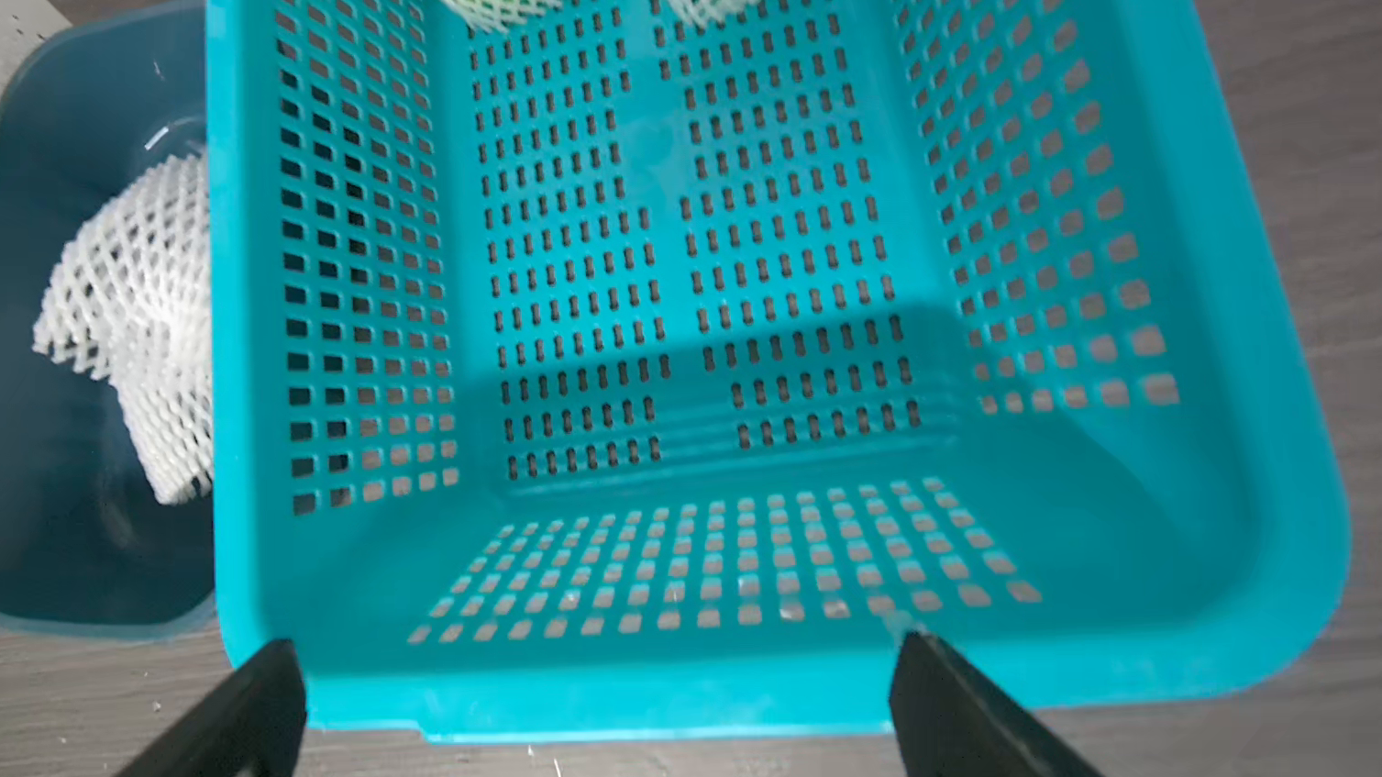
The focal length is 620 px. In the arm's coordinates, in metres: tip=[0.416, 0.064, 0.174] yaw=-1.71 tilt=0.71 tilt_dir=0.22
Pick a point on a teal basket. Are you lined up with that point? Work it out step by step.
Teal basket: at (1252, 425)
Spot straight below the gripper: (707, 560)
Error right in the picture ≈ 0.112 m
Error up in the picture ≈ 0.036 m
Picture right, in the arm's axes = (cos(yaw), sin(yaw)) = (cos(-1.71), sin(-1.71)) = (-0.139, -0.990)
Picture up, in the arm's axes = (-sin(yaw), cos(yaw)) = (0.990, -0.139)
Move = error right × picture right + error up × picture up = 0.112 × (-0.139, -0.990) + 0.036 × (0.990, -0.139) = (0.020, -0.116) m
Goal = tip + move = (0.416, 0.064) + (0.020, -0.116) = (0.436, -0.052) m
Distance to move = √(0.020² + (-0.116)²) = 0.118 m
Lined up (within 0.02 m)? 0.118 ≥ 0.02, so no
